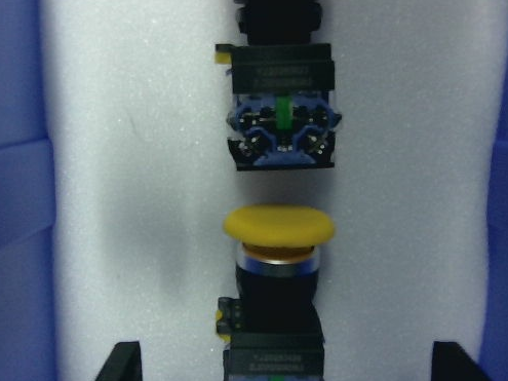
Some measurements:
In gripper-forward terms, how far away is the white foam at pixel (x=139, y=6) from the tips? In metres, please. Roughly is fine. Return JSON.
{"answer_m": 0.03}
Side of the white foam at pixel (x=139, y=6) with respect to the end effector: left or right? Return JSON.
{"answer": "left"}
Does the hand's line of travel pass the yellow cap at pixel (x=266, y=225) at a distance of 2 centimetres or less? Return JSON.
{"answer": false}
